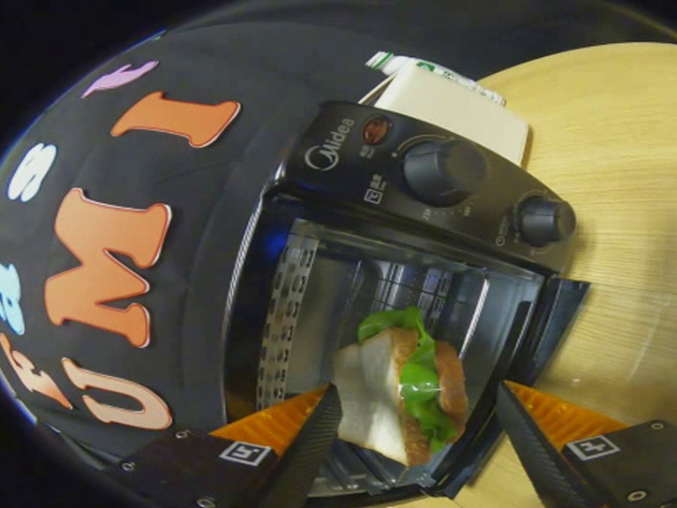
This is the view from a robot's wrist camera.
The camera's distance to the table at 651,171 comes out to 11.3 centimeters.
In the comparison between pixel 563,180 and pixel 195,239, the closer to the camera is pixel 563,180.
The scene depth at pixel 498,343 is 17.7 centimeters.
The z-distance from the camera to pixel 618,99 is 14.3 centimeters.
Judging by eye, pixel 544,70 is 24.6 centimeters from the camera.
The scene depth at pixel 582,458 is 4.3 centimeters.
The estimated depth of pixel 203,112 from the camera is 53.6 centimeters.
